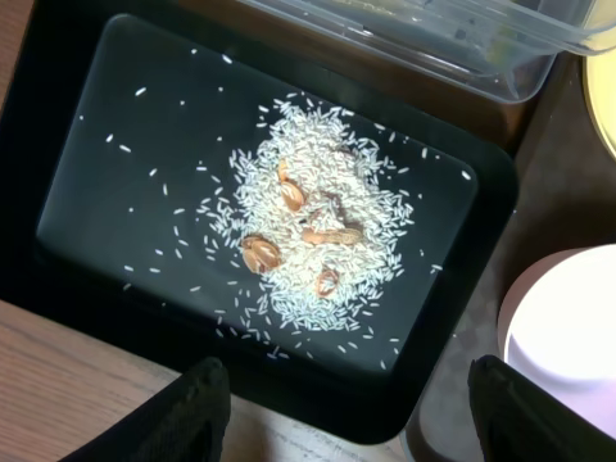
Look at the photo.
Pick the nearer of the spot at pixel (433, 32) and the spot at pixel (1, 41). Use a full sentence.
In this photo, of the spot at pixel (433, 32) and the spot at pixel (1, 41), the one closer to the camera is the spot at pixel (433, 32).
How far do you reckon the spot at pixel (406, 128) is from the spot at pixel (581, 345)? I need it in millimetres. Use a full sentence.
The vector from the spot at pixel (406, 128) to the spot at pixel (581, 345) has a length of 184 mm.
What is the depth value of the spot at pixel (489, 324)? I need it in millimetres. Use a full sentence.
Judging by eye, the spot at pixel (489, 324) is 264 mm from the camera.
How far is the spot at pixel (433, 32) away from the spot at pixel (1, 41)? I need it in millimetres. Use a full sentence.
As the crow flies, the spot at pixel (433, 32) to the spot at pixel (1, 41) is 263 mm.
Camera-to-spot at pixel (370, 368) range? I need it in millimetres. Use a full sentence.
The camera is separated from the spot at pixel (370, 368) by 276 mm.
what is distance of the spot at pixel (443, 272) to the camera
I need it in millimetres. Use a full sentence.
From the viewpoint of this photo, the spot at pixel (443, 272) is 261 mm away.
